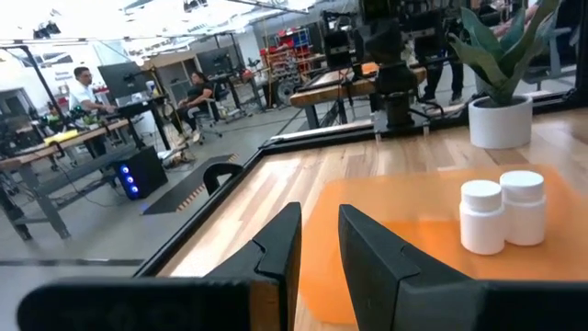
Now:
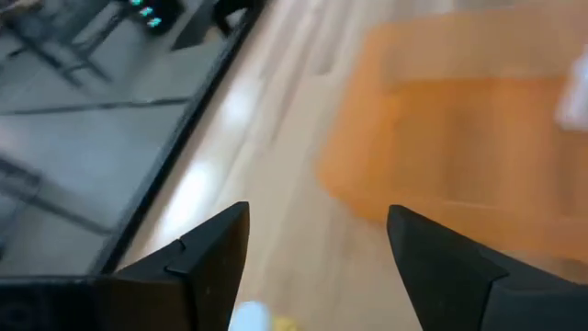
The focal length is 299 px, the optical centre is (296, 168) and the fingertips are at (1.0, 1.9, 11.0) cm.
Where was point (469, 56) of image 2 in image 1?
[397, 204]
